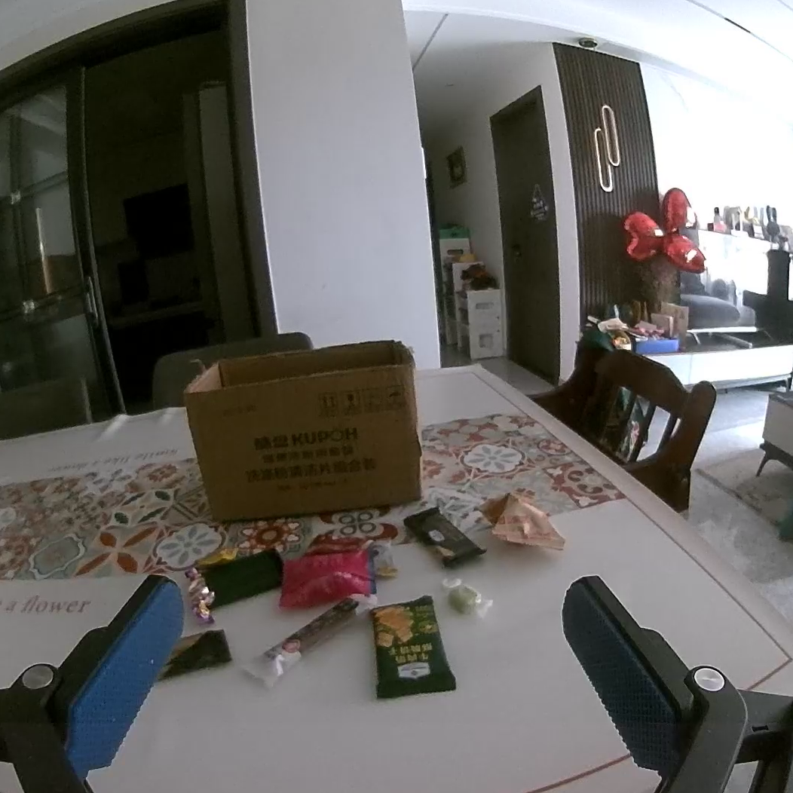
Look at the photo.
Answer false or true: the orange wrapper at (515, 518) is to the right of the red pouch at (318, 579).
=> true
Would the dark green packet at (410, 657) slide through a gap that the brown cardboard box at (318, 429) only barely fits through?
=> yes
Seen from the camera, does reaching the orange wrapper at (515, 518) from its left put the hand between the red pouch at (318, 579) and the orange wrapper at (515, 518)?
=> yes
